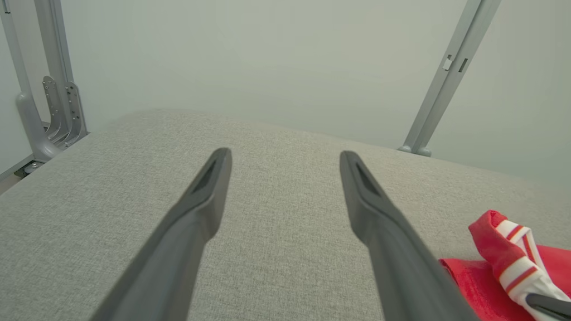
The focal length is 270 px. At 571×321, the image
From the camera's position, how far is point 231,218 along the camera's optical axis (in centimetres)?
26.5

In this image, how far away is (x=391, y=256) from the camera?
6.9 cm

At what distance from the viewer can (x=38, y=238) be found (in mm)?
217

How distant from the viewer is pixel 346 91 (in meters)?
0.677

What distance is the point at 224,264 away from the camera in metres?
0.226

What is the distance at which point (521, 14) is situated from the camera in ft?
1.862

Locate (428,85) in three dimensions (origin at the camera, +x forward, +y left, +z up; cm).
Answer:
(66.2, -35.2, 18.5)

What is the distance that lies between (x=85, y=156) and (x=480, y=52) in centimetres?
79.7

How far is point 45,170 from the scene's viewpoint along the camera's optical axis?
0.952 feet

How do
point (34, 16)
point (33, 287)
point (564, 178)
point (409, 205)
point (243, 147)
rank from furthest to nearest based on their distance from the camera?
point (564, 178)
point (34, 16)
point (243, 147)
point (409, 205)
point (33, 287)

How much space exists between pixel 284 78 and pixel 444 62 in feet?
1.248

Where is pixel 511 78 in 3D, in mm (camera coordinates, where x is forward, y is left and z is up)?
(642, -546, 198)

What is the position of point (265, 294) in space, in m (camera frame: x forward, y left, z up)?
(0.213, 0.016, -0.103)

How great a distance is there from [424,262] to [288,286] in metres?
0.177

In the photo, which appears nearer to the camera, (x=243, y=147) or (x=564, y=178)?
(x=243, y=147)

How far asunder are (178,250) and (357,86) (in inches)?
26.37

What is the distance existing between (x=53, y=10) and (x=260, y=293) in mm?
778

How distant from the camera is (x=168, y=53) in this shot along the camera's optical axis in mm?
636

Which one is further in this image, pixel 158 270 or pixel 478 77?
pixel 478 77

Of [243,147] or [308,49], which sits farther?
[308,49]

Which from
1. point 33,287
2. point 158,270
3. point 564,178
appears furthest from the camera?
point 564,178

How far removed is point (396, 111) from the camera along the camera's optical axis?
70.1 cm

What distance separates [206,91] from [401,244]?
688mm
